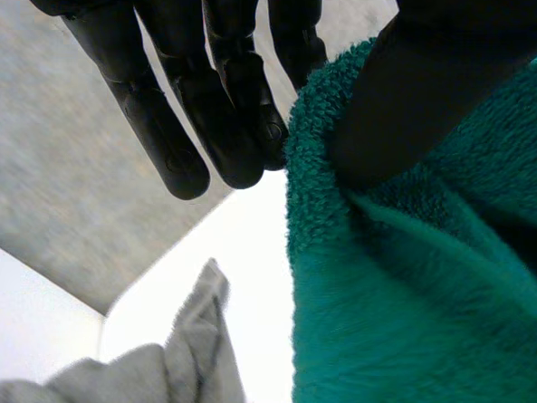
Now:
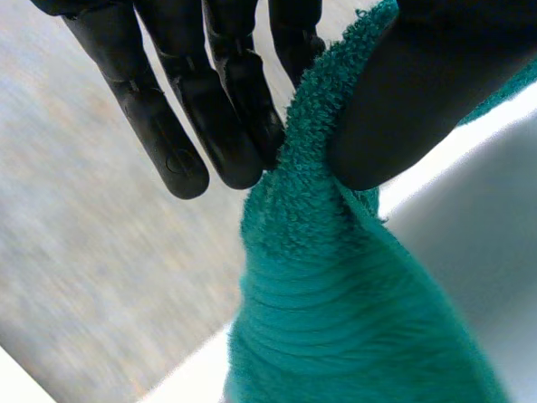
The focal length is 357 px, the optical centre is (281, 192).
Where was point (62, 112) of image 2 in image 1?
[3, 21]
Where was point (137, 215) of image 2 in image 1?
[104, 128]
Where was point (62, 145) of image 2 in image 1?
[13, 58]
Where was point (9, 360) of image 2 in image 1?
[12, 259]
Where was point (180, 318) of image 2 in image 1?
[157, 217]
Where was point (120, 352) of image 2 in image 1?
[108, 248]
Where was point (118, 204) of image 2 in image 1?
[83, 118]
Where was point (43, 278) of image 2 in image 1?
[24, 190]
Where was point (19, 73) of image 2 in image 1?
out of view
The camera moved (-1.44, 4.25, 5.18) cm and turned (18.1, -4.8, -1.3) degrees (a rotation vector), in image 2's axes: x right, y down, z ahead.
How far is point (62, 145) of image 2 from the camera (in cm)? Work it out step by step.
Match in image 1: (13, 58)
Lens distortion: small
Corrected for the turn = (13, 58) rotated by (-18.1, 4.8, 1.3) degrees = (73, 175)
Shift in y = 175 − 145 = 30 px
Pixels from centre = 175 − 192 = -17 px
Depth = (focal length × move down − pixels from centre × move ahead) ÷ shift = (357 × 4.25 − (-17) × 5.18) ÷ 30 = (1517.25 − (-88.06)) ÷ 30 = 1605.31 ÷ 30 = 53.5 cm
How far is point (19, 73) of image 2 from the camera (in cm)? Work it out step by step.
Match in image 1: out of view, so can't triangulate
Depth ≈ 52.5 cm
